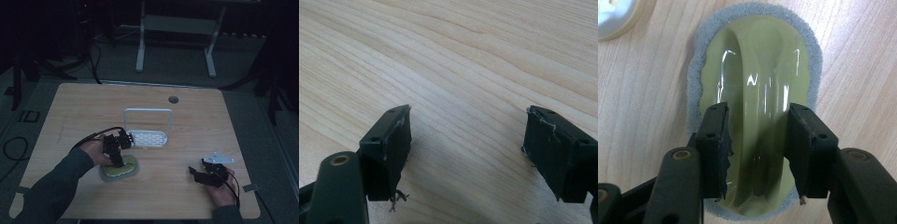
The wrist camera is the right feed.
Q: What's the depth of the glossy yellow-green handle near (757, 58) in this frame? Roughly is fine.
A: It's roughly 9cm from the lens.
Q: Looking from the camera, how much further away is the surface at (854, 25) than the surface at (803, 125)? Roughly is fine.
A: It's 7cm deeper.
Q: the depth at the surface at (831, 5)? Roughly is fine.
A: Roughly 14cm from the viewpoint.
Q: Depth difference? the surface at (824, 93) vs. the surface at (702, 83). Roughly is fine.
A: About 5cm.
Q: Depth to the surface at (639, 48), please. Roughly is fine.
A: Its depth is about 14cm.
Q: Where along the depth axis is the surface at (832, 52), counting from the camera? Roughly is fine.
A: Depth: 15cm.
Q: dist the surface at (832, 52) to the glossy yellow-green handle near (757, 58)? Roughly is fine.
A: It comes to 8cm.
